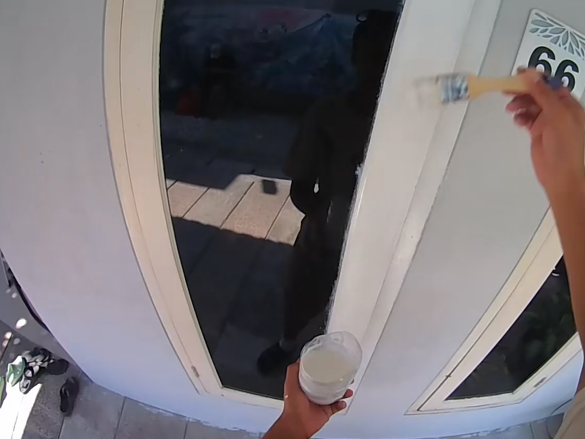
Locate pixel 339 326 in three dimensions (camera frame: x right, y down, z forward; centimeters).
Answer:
(9.7, 23.7, 67.9)

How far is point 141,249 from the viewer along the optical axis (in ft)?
2.175

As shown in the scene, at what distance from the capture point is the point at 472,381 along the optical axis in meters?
1.612

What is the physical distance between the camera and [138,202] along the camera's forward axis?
0.582 metres

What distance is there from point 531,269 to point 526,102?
473 mm

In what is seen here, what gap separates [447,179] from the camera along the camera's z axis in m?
0.471

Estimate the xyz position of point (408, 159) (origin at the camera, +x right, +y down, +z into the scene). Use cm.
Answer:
(16.8, -8.9, 44.4)

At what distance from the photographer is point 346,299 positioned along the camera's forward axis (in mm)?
629

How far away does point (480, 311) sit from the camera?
0.649 meters

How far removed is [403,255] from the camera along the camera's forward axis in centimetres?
58.1

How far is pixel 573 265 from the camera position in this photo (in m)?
0.257

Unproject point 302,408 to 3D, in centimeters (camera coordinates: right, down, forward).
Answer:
(0.0, 29.5, 44.2)

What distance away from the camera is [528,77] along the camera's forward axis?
23.8 cm
